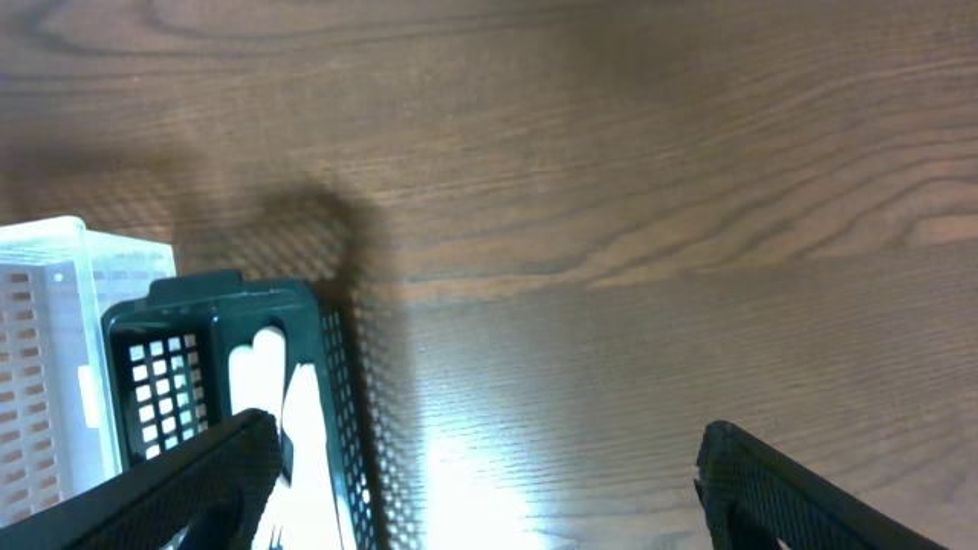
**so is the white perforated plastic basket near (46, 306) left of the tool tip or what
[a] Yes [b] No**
a

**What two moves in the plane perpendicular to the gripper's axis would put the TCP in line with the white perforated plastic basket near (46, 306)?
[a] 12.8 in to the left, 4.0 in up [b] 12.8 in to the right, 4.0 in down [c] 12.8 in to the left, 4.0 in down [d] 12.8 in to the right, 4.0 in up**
c

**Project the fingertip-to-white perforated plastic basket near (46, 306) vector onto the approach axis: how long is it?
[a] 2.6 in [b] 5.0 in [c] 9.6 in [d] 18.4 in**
c

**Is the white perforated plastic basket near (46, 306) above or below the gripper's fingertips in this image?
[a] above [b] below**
a

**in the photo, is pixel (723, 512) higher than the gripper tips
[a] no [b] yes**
a

